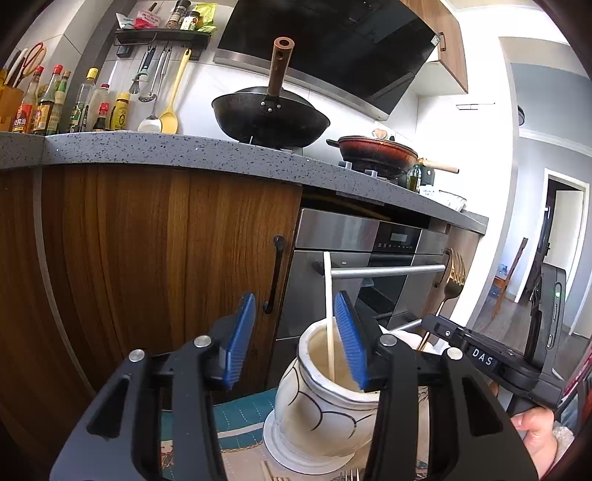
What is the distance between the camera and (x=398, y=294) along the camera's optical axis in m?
0.622

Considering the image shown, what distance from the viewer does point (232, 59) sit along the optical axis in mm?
643

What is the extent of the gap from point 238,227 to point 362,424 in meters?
0.315

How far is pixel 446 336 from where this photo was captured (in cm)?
17.2

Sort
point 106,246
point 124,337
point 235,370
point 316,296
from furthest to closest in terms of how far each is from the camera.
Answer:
point 316,296 > point 124,337 > point 106,246 > point 235,370

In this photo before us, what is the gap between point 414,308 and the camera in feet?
2.316

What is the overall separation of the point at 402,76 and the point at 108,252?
50.75 inches

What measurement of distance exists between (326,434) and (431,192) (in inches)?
37.00

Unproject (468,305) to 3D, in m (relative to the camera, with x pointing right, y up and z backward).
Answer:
(0.907, -0.322, -0.890)

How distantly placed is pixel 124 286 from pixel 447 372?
16.21 inches

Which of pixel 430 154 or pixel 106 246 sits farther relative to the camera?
pixel 430 154

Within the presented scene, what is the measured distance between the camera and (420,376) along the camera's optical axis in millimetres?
64

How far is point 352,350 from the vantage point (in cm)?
8.6

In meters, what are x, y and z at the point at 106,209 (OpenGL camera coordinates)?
(-0.278, 0.050, -0.251)

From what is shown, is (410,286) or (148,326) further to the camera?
(410,286)

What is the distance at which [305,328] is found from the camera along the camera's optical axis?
1.620 ft

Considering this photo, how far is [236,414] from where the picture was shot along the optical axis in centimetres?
19.4
